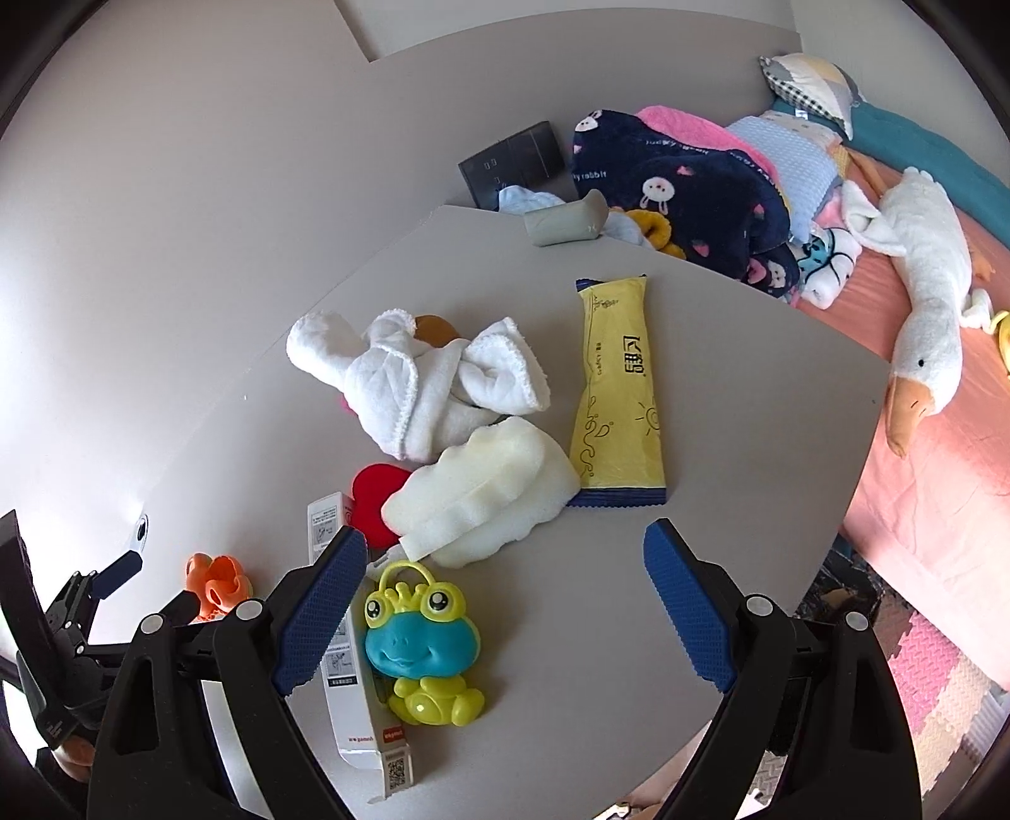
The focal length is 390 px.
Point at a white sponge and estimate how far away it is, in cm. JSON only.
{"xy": [480, 492], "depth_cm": 14.8}
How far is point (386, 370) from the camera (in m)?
0.178
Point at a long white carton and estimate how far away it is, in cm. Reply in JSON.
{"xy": [353, 663], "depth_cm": 14.4}
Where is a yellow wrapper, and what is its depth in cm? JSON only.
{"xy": [617, 392], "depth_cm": 18.6}
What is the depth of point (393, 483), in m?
0.200
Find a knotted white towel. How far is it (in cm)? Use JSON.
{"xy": [423, 379], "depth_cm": 18.0}
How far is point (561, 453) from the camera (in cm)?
16.2
